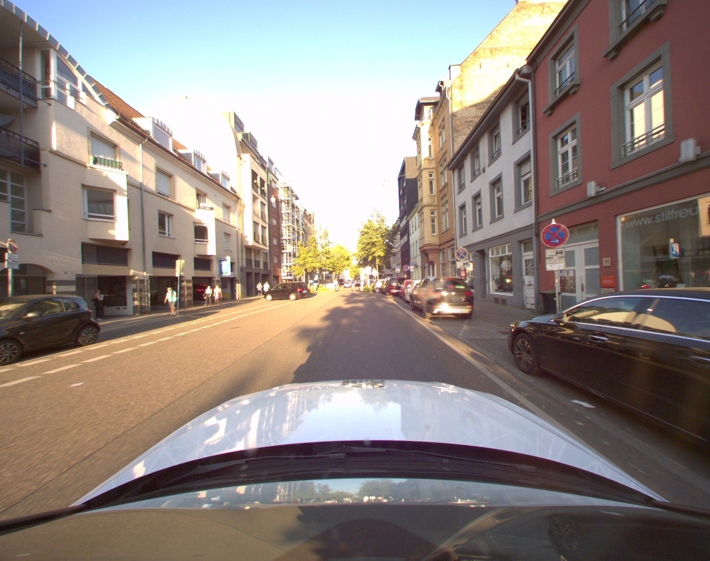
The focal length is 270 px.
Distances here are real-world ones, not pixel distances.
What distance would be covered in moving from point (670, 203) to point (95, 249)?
74.9 feet

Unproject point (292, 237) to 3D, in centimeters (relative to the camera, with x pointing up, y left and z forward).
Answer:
(645, 1048, 4159)

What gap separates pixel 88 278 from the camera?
13866mm

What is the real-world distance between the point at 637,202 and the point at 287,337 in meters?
9.67

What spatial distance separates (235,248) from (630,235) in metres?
28.4

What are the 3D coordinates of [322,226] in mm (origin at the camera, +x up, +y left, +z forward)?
(8731, 6386, 45023)

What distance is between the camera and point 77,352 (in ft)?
23.1

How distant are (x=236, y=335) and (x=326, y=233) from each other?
122 feet

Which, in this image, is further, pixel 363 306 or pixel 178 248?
pixel 178 248

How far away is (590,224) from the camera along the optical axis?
27.5 ft

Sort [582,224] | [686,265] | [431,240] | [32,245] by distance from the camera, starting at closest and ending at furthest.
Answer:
[686,265] < [582,224] < [32,245] < [431,240]

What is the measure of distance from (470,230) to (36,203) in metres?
22.0

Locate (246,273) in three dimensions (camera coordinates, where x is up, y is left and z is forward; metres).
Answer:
(0.55, 12.60, 29.42)

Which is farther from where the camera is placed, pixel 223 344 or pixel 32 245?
pixel 32 245

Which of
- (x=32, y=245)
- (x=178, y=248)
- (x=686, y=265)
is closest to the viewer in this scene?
(x=686, y=265)

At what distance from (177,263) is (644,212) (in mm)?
19606

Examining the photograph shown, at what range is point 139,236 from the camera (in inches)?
610

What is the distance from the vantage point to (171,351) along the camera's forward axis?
21.4 ft

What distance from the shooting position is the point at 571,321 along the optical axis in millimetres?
3538

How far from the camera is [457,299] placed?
31.9ft

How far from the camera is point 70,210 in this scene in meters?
11.9

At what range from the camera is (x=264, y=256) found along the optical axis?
35.3 m

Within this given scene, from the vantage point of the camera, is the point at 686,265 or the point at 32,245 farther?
the point at 32,245
